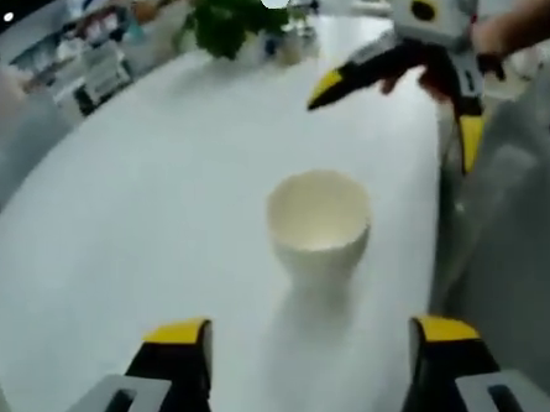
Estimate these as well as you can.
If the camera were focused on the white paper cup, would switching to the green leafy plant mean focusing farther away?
yes
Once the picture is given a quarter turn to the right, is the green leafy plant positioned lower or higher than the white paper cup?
higher
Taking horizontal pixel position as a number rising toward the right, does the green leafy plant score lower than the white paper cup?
yes
